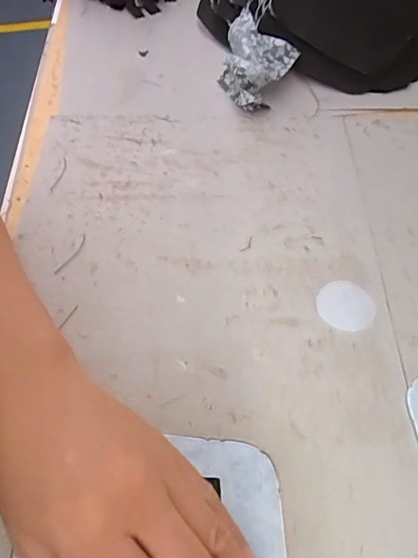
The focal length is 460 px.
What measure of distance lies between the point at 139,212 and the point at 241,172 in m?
0.095

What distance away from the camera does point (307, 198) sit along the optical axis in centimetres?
36.6

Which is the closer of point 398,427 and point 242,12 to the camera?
point 398,427

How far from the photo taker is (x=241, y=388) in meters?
0.286

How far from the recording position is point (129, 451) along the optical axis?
208 mm

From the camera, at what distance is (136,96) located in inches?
17.28

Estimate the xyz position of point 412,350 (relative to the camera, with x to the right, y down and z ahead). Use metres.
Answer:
(0.130, 0.045, 0.299)

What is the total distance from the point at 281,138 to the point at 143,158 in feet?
0.412

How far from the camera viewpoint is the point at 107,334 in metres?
0.304

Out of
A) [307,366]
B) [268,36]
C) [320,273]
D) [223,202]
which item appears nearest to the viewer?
[307,366]

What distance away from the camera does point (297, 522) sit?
9.81 inches

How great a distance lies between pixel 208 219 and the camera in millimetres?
358

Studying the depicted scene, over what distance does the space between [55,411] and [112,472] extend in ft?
0.129

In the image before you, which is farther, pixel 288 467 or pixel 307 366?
pixel 307 366

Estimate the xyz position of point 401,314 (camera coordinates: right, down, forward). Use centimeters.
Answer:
(13.0, 2.3, 31.7)

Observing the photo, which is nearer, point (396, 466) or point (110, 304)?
point (396, 466)

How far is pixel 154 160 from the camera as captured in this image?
392 millimetres

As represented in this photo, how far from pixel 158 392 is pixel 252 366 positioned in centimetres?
6.1

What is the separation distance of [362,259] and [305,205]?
6.2 cm

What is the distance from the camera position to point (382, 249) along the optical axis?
34.2 cm

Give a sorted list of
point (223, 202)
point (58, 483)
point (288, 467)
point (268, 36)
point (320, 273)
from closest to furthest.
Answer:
1. point (58, 483)
2. point (288, 467)
3. point (320, 273)
4. point (223, 202)
5. point (268, 36)

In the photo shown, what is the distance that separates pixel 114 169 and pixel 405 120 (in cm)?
26.6

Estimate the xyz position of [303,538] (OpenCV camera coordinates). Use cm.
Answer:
(4.8, 13.2, 24.6)
